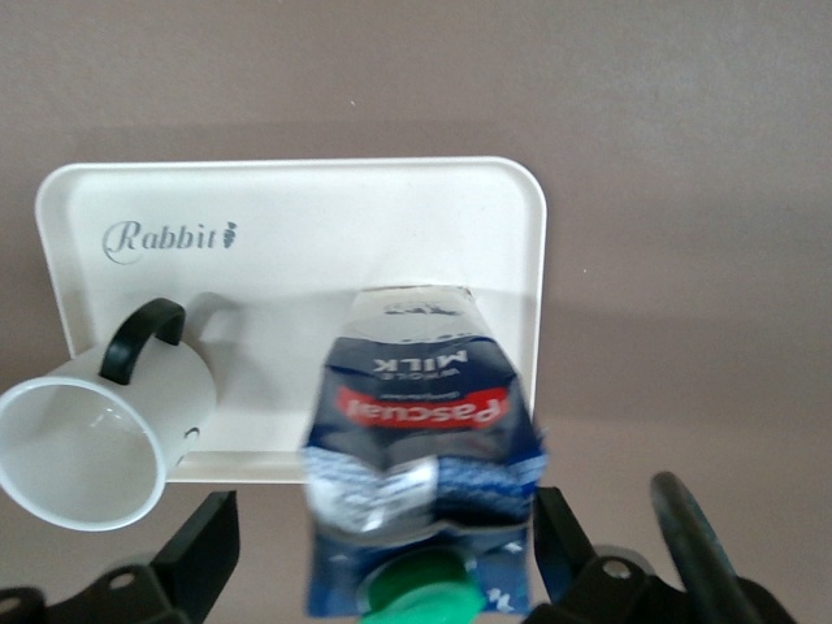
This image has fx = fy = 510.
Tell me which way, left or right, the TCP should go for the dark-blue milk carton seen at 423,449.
Should be right.
